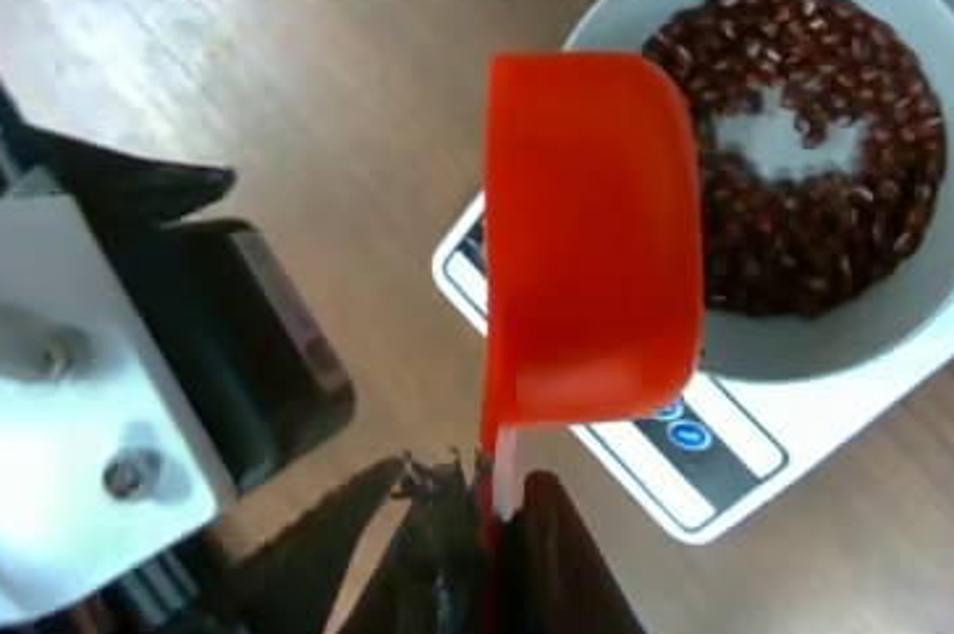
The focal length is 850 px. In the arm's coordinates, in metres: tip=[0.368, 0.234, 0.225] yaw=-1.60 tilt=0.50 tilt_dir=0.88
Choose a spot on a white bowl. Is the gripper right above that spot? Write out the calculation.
White bowl: at (782, 347)
Going straight down, the gripper lands at: (747, 246)
Offset right in the image ≈ 0.014 m
Offset up in the image ≈ -0.025 m
Image right, in the arm's axes = (cos(yaw), sin(yaw)) = (cos(-1.60), sin(-1.60)) = (-0.029, -1.000)
Image up, in the arm's axes = (-sin(yaw), cos(yaw)) = (1.000, -0.029)
Move = offset right × image right + offset up × image up = 0.014 × (-0.029, -1.000) + (-0.025) × (1.000, -0.029) = (-0.025, -0.013) m
Goal = tip + move = (0.368, 0.234) + (-0.025, -0.013) = (0.343, 0.221) m
Length of the move = √((-0.025)² + (-0.013)²) = 0.028 m
Lined up (within 0.02 m)? 0.028 ≥ 0.02, so no
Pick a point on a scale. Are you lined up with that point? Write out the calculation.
Scale: at (706, 459)
Going straight down, the gripper lands at: (747, 246)
Offset right in the image ≈ -0.015 m
Offset up in the image ≈ -0.085 m
Image right, in the arm's axes = (cos(yaw), sin(yaw)) = (cos(-1.60), sin(-1.60)) = (-0.029, -1.000)
Image up, in the arm's axes = (-sin(yaw), cos(yaw)) = (1.000, -0.029)
Move = offset right × image right + offset up × image up = -0.015 × (-0.029, -1.000) + (-0.085) × (1.000, -0.029) = (-0.085, 0.017) m
Goal = tip + move = (0.368, 0.234) + (-0.085, 0.017) = (0.283, 0.251) m
Length of the move = √((-0.085)² + 0.017²) = 0.087 m
Lined up (within 0.02 m)? 0.087 ≥ 0.02, so no
